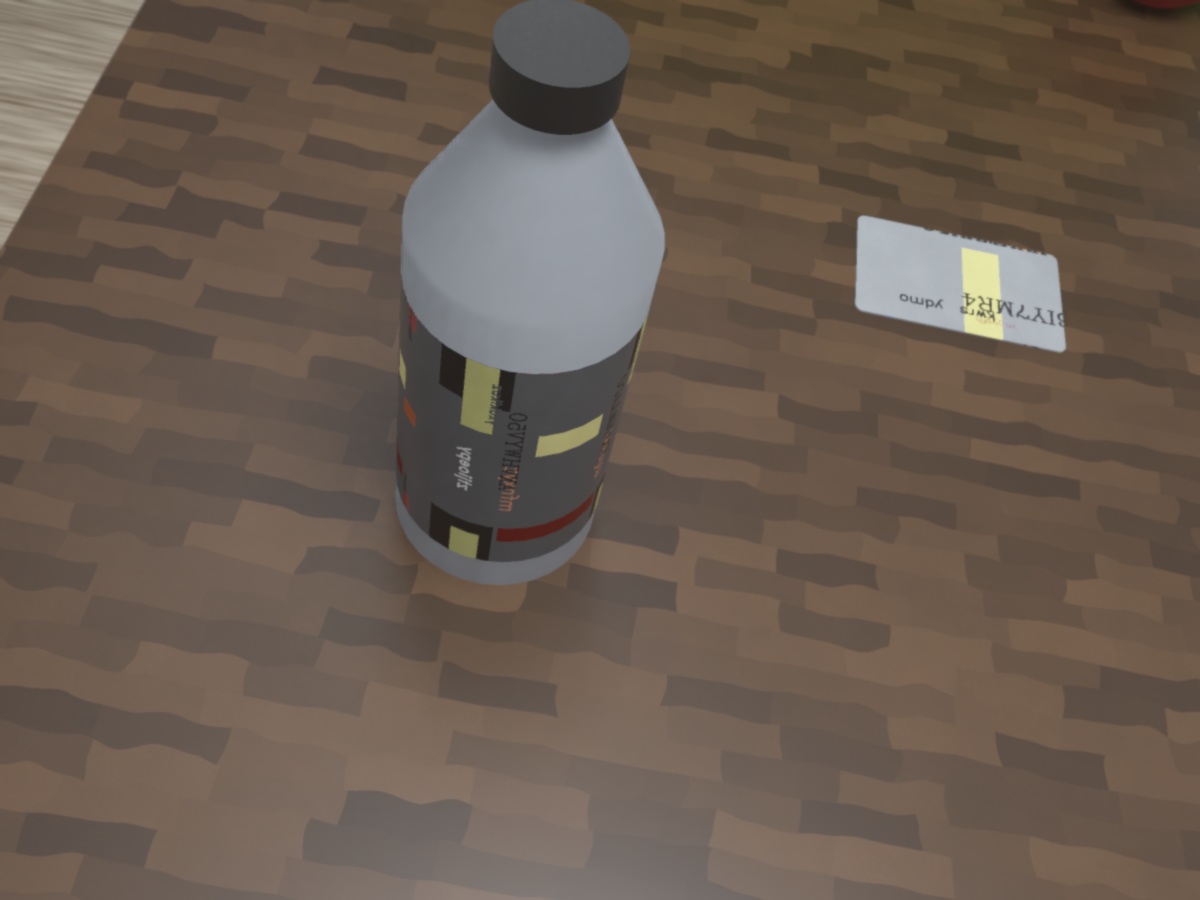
From where the picture was taken, the card at (958, 284) is about 513 mm away.
Measured from the camera, the farther of the bottle at (523, 304) and the surface at (726, 162) is the surface at (726, 162).
The surface at (843, 472) appears at a camera distance of 451 mm.
